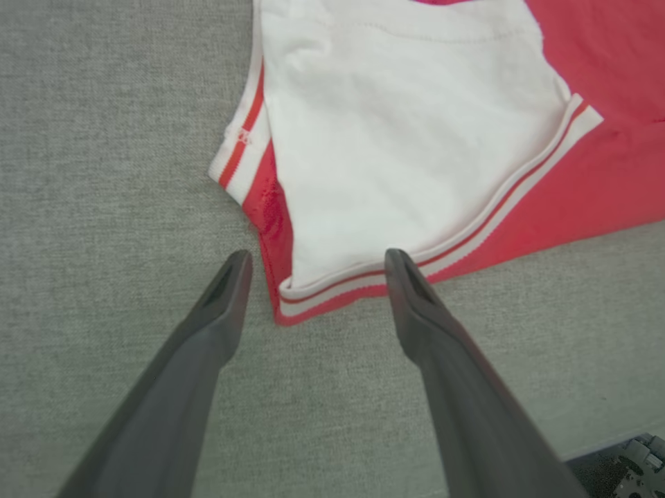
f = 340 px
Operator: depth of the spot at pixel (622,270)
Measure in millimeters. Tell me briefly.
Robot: From where the picture was taken, the spot at pixel (622,270) is about 171 mm away.
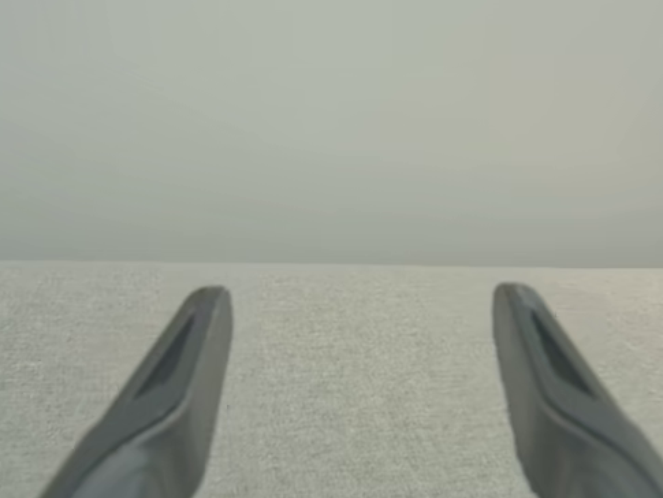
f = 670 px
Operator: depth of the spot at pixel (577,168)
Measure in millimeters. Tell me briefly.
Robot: From where the picture was taken, the spot at pixel (577,168) is about 741 mm away.
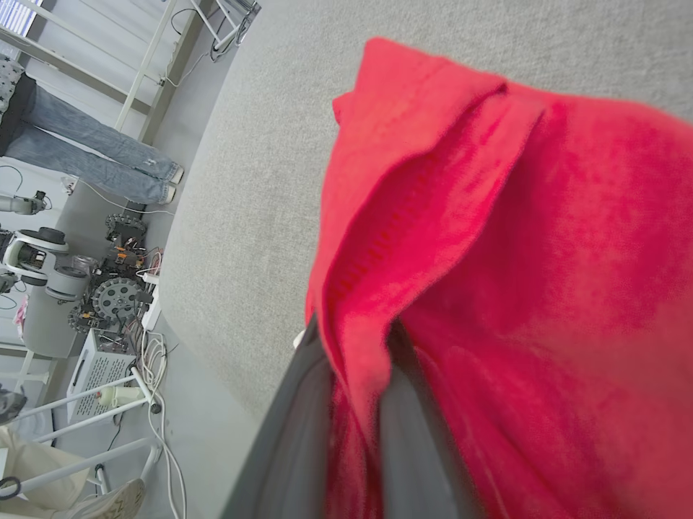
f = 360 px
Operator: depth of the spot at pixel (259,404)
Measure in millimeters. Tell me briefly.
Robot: From where the picture was taken, the spot at pixel (259,404) is about 253 mm away.
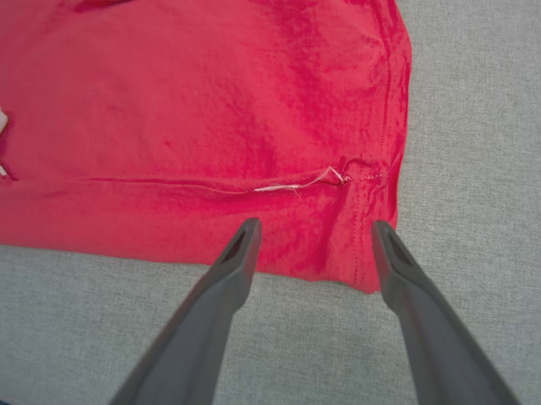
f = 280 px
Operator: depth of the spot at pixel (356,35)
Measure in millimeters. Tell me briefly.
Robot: From where the picture was taken, the spot at pixel (356,35) is about 198 mm away.
